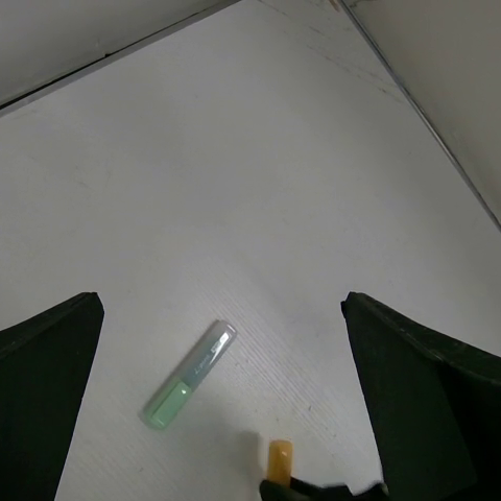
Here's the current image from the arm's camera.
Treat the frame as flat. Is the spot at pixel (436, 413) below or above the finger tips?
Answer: The spot at pixel (436, 413) appears below the finger tips in the frame.
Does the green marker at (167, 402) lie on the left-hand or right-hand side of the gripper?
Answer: Pretty sure it's left.
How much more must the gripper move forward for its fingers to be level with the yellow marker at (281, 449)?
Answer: Roughly 2.1 cm ahead of the tips.
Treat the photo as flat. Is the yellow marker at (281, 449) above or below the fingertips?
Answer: The yellow marker at (281, 449) appears below the fingertips in the photo.
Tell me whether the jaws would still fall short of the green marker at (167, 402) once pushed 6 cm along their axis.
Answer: No.
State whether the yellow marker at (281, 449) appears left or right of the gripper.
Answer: For the yellow marker at (281, 449), it's right.
